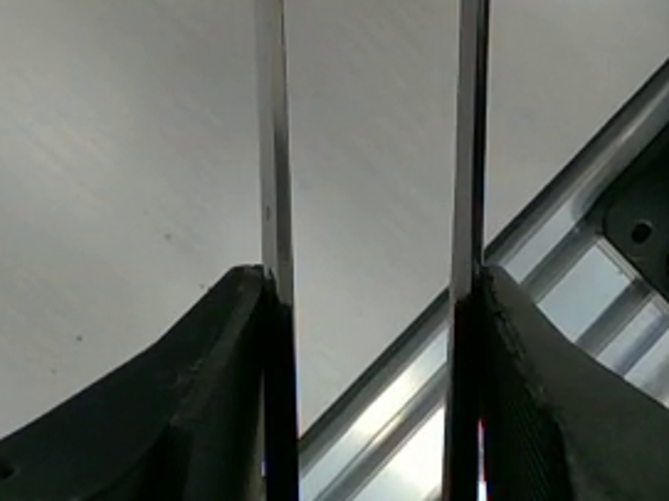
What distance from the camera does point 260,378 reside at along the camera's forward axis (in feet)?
0.445

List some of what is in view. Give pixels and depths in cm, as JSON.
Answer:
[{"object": "metal rail", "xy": [556, 240], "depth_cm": 32.2}]

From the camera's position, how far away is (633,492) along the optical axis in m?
0.069

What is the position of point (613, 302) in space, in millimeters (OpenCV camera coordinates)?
(95, 17, 329)

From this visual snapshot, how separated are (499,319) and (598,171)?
0.210 meters

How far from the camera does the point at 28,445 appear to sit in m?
0.085

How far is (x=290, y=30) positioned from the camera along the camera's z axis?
293 mm

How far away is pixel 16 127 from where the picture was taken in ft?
0.939

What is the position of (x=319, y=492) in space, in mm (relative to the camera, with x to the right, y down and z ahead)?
(-5, 80, 329)

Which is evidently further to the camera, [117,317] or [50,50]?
[117,317]

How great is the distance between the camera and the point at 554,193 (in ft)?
1.046

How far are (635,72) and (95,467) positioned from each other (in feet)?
0.903

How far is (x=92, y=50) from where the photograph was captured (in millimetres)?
285

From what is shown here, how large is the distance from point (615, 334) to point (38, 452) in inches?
10.95

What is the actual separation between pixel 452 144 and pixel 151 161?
0.313 ft

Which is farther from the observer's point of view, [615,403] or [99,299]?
[99,299]

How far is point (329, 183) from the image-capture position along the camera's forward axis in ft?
1.004

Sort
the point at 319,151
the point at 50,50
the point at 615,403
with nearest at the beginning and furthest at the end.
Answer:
the point at 615,403
the point at 50,50
the point at 319,151
